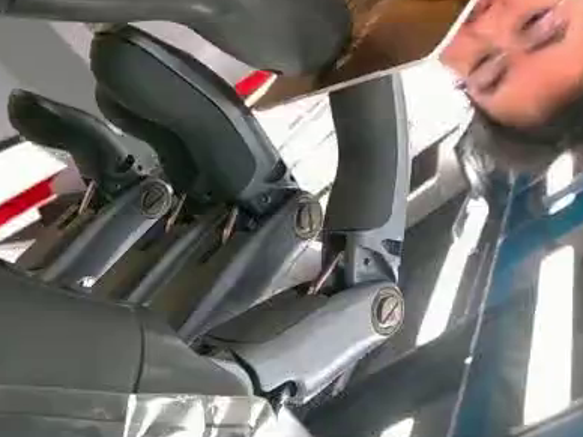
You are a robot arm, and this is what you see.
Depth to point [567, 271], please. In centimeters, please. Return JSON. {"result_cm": 316.2}
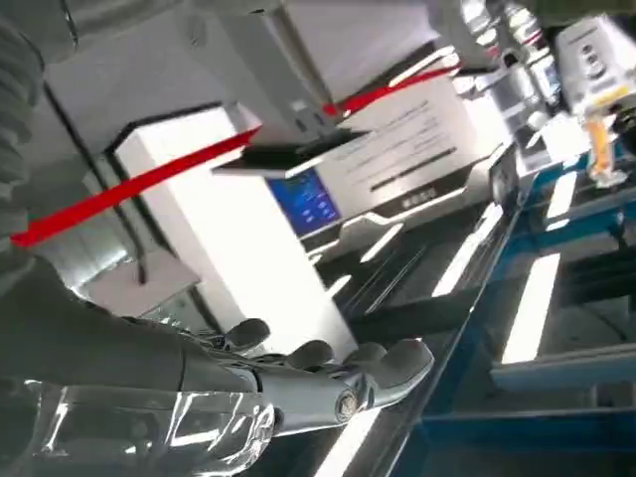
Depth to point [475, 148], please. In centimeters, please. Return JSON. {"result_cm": 562.8}
